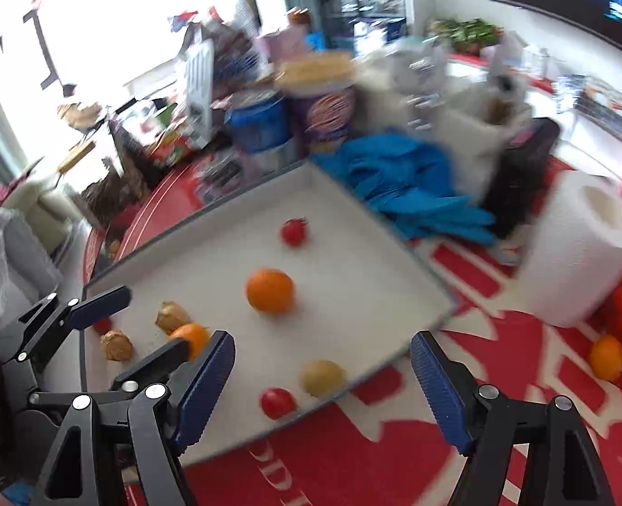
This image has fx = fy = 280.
1. Say which is nearer to the lens: the surface at (88, 290) or the surface at (130, 80).
[A] the surface at (88, 290)
[B] the surface at (130, 80)
[A] the surface at (88, 290)
2. Q: distance between the surface at (242, 38) and the surface at (130, 80)?
[A] 2.594 meters
[B] 4.138 meters
[A] 2.594 meters
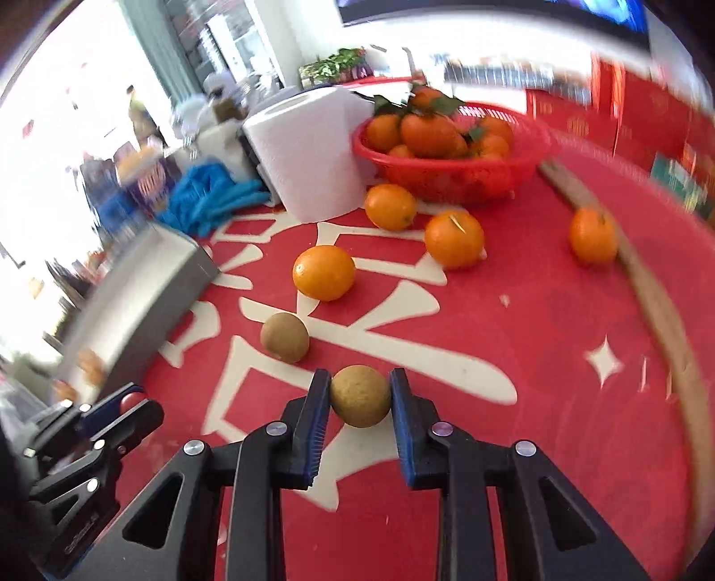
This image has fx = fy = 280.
3. Say which is nearer to the lens: the paper roll near (309, 152) or the surface at (351, 211).
[A] the paper roll near (309, 152)
[B] the surface at (351, 211)
[A] the paper roll near (309, 152)
4. Q: distance between the paper roll near (309, 152) and the round brown fruit near (360, 398)?
[A] 0.167 meters
[B] 0.293 meters
[A] 0.167 meters
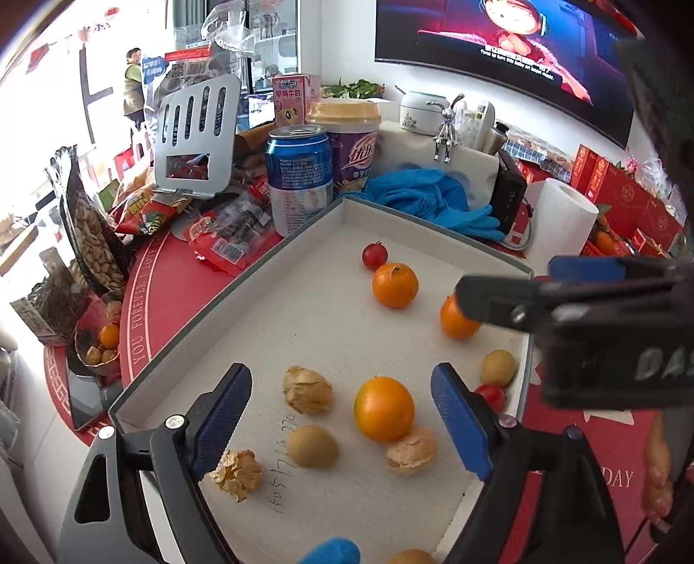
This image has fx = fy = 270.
5. Say which is nearer to the lens: the purple cup near (351, 143) or the brown round fruit near (312, 446).
[A] the purple cup
[B] the brown round fruit
[B] the brown round fruit
6. Q: distance between the white tray near (303, 243) and the brown round fruit near (312, 446)?
[A] 0.302 meters
[B] 0.172 meters
[C] 0.098 meters
[B] 0.172 meters
